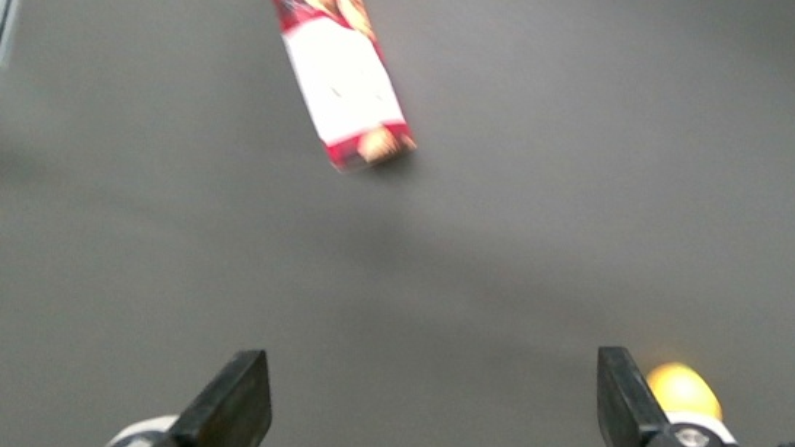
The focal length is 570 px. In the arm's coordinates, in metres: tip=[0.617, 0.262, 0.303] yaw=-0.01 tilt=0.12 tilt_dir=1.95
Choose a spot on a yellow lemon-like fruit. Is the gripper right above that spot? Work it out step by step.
Yellow lemon-like fruit: at (677, 386)
Going straight down, the gripper lands at: (470, 214)
Offset right in the image ≈ 0.159 m
Offset up in the image ≈ -0.131 m
Image right, in the arm's axes = (cos(yaw), sin(yaw)) = (cos(-0.01), sin(-0.01)) = (1.000, -0.010)
Image up, in the arm's axes = (-sin(yaw), cos(yaw)) = (0.010, 1.000)
Move = offset right × image right + offset up × image up = 0.159 × (1.000, -0.010) + (-0.131) × (0.010, 1.000) = (0.158, -0.133) m
New position = tip + move = (0.617, 0.262) + (0.158, -0.133) = (0.775, 0.129) m
Distance to move = √(0.158² + (-0.133)²) = 0.207 m
Lined up (within 0.02 m)? 0.207 ≥ 0.02, so no
